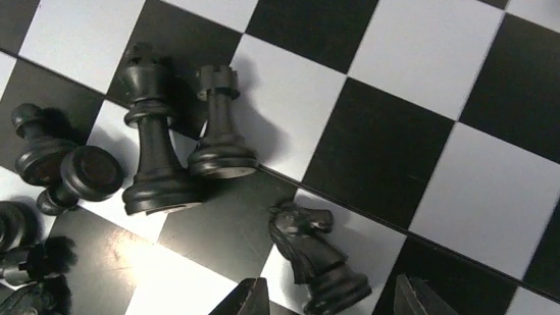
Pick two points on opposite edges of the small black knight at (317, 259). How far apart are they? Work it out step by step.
Physical size ~ 3.1 cm
Edge pixels: (289, 201), (343, 310)
Apparent size = sqrt((343 - 289)**2 + (310 - 201)**2) = 122 px
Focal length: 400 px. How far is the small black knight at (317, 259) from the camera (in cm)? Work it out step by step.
Depth = focal length * physical size / apparent size = 400 * 3.1 / 122 = 10.2 cm
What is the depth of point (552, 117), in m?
0.102
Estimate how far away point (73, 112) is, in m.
0.116
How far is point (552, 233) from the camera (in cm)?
10.2
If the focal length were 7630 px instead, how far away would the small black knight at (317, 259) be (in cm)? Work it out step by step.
Depth = focal length * physical size / apparent size = 7630 * 3.1 / 122 = 193.9 cm
